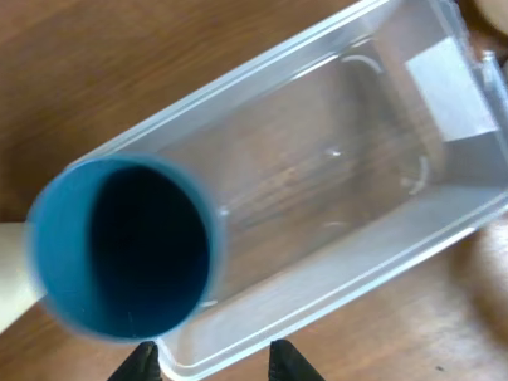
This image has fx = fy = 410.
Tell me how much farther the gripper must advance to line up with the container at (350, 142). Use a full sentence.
Along the tool axis, the container at (350, 142) sits beyond the tool tip by 31.4 cm.
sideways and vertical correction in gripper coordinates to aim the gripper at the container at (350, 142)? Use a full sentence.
The in-plane displacement from the gripper axis to the container at (350, 142) amounts to 12.6 cm to the right and 3.6 cm down.
